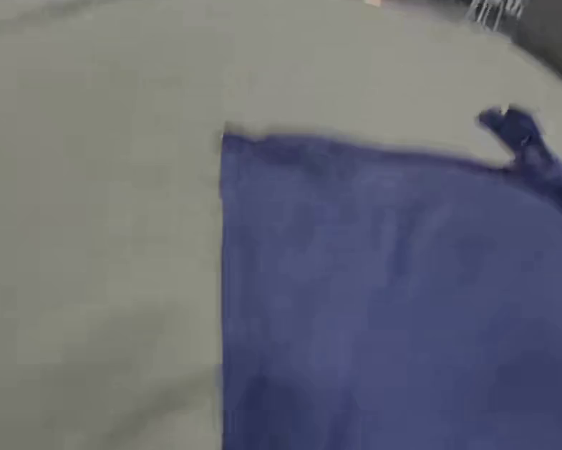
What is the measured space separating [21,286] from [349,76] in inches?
20.25

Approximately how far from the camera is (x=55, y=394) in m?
0.201

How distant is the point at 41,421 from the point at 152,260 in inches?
5.34

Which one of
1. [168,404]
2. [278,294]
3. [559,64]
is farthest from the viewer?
[559,64]

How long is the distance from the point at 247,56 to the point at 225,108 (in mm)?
180

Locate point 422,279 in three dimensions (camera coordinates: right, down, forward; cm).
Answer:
(11.1, 3.9, 30.7)

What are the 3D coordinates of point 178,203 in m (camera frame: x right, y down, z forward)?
(-0.083, -0.019, 0.331)

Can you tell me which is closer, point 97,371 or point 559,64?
point 97,371

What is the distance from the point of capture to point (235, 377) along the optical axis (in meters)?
0.227

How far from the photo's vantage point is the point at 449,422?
22.2 centimetres

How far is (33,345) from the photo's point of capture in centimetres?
22.1

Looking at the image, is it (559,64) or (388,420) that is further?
(559,64)

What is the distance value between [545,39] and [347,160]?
50.34 inches

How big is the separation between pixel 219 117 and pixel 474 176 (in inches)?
11.37

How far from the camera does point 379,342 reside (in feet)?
0.847

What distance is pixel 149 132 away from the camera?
0.403m

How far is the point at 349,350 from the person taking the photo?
25.1 centimetres

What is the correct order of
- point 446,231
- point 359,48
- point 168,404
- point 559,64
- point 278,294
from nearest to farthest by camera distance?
point 168,404, point 278,294, point 446,231, point 359,48, point 559,64

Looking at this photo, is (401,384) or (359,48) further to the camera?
(359,48)

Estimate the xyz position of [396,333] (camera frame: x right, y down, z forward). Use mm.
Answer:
(80, 72, 265)

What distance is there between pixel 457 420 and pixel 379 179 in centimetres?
23.9

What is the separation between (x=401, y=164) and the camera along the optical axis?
42.1cm

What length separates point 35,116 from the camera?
16.33 inches
